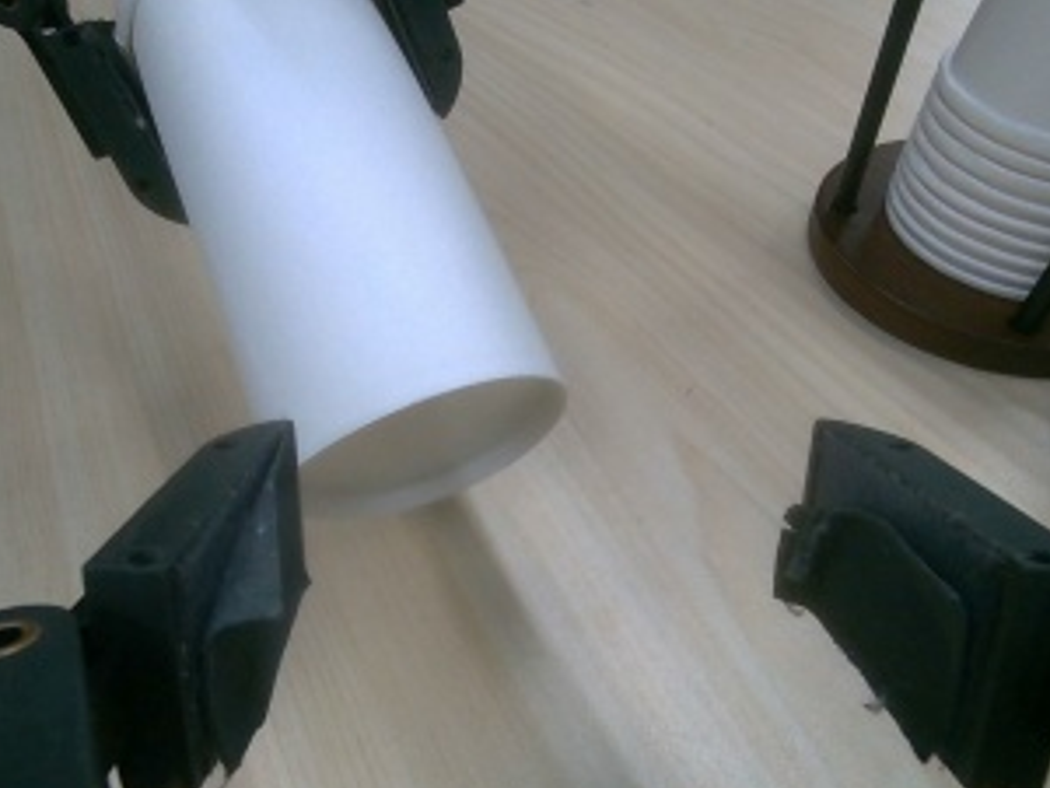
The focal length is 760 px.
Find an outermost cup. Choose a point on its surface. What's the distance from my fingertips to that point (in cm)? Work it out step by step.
Where the fingertips would meet: at (541, 461), depth ≈ 11.2 cm
Outermost cup: at (393, 355), depth ≈ 11.4 cm
Ahead = object depth - fingertip depth = 11.4 - 11.2 = 0.2 cm
Right of the fingertips ≈ -2.2 cm
Down from the fingertips ≈ -1.6 cm
Total distance = sqrt(ahead^2 + right^2 + down^2) = sqrt(0.2^2 + (-2.2)^2 + (-1.6)^2) = 2.7 cm
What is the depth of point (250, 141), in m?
0.125
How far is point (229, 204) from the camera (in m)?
0.126
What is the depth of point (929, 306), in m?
0.210
